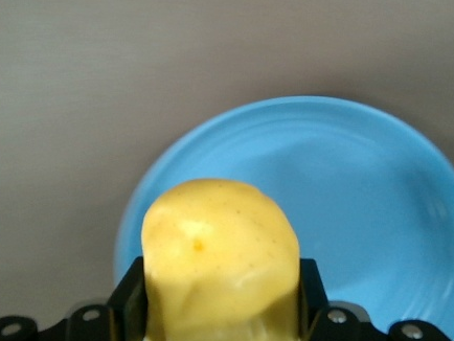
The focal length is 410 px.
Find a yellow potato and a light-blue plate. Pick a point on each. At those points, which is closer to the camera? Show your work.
Yellow potato: at (221, 245), depth ≈ 13.0 cm
Light-blue plate: at (376, 203), depth ≈ 23.0 cm
Depths: 13.0 < 23.0
Answer: yellow potato
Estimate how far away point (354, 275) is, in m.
0.24
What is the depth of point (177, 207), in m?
0.14
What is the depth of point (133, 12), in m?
0.22
